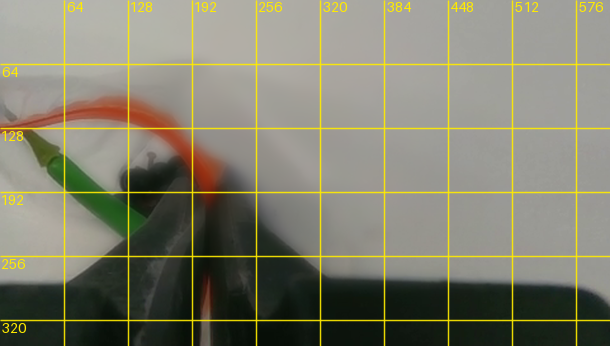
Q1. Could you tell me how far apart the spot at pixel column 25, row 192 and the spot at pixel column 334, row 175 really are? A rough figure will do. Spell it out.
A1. twenty-five centimetres

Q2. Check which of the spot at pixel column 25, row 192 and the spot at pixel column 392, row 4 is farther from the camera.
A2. the spot at pixel column 392, row 4

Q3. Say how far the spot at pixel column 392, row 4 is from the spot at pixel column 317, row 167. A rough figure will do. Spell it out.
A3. seventeen centimetres

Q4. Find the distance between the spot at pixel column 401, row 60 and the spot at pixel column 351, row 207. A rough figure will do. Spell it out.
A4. fourteen centimetres

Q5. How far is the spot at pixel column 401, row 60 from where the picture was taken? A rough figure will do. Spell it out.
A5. forty-nine centimetres

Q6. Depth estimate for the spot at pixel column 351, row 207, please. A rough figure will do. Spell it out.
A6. forty-five centimetres

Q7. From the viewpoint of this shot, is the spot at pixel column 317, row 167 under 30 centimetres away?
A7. nope

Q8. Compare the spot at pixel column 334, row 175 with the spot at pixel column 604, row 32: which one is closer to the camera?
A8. the spot at pixel column 334, row 175

